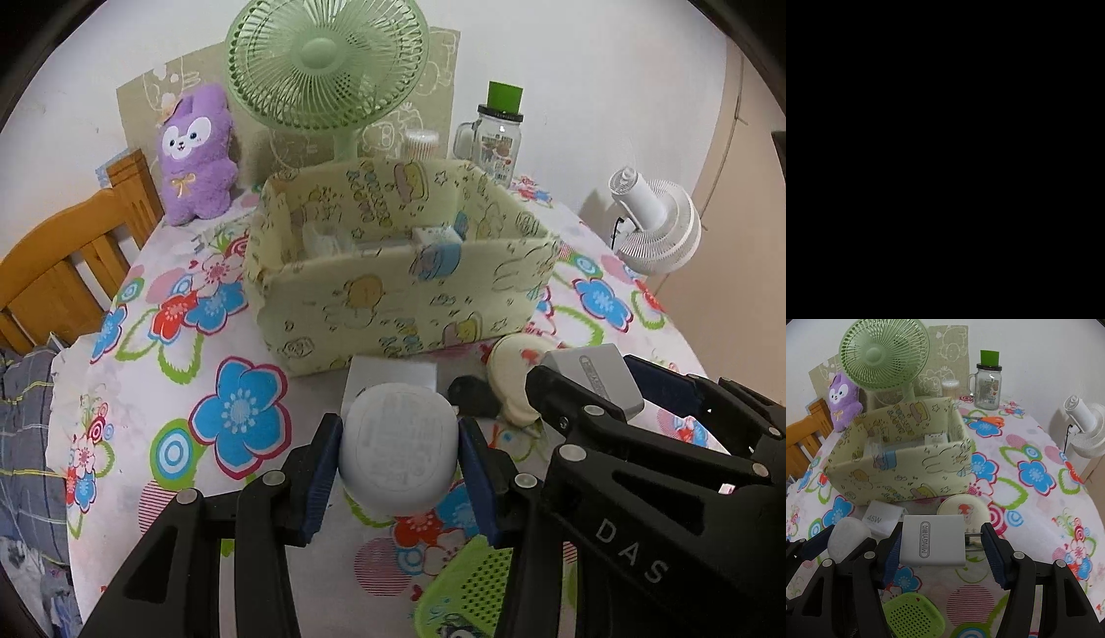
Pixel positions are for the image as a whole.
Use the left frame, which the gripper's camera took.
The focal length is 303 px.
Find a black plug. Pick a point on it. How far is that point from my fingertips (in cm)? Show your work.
Where the fingertips would meet: pixel (395, 421), depth ≈ 13.1 cm
Black plug: pixel (474, 398), depth ≈ 20.4 cm
Forward = object depth - fingertip depth = 20.4 - 13.1 = 7.3 cm
Right of the fingertips ≈ 5.5 cm
Down from the fingertips ≈ 0.4 cm
Total distance = √(forward² + right² + down²) = √(7.3² + 5.5² + 0.4²) = 9.1 cm
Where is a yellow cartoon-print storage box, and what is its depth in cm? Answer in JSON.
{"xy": [403, 295], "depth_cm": 16.5}
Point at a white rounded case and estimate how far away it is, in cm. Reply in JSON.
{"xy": [398, 446], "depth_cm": 10.3}
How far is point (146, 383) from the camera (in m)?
0.20
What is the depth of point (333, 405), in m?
0.20
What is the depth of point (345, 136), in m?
0.33
